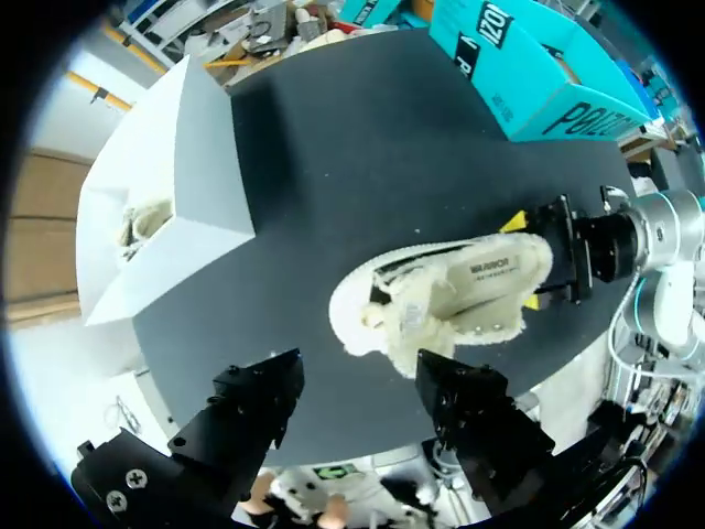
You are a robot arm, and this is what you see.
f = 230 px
The point at x=409, y=238 sits twenty-seven centimetres from the camera.
The camera is separated from the shoe at pixel x=452, y=299 by twenty-four centimetres.
The distance between the camera and the point at x=492, y=197 comes out to twenty-six centimetres.
